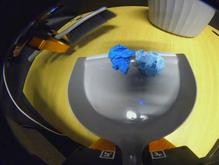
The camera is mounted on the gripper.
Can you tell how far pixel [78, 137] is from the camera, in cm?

Approximately 17.4 cm.

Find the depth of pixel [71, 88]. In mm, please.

Approximately 145 mm.

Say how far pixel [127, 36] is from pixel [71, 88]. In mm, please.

Approximately 208 mm.

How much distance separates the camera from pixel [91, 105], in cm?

Approximately 15.9 cm.

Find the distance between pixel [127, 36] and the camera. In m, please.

Approximately 0.219 m.

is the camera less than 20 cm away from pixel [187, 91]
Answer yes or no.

Yes.

